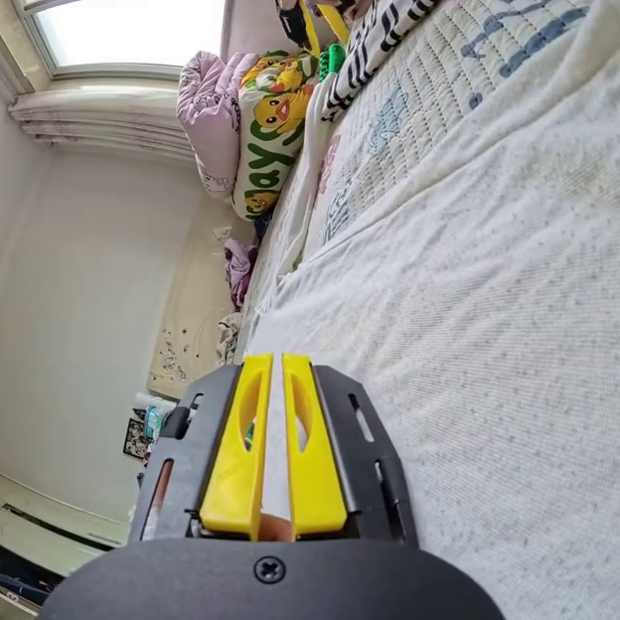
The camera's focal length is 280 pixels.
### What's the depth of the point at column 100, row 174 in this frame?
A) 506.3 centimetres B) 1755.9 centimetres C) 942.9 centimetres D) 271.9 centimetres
D

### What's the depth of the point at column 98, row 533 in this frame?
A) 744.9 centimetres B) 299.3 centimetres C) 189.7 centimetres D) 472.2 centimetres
C

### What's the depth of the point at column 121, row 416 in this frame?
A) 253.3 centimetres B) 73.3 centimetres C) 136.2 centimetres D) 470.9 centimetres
A

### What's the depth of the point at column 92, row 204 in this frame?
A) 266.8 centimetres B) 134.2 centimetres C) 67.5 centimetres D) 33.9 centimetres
A

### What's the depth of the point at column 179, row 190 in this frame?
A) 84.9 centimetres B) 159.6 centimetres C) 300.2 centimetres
C

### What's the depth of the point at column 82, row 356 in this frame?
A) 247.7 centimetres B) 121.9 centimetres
A

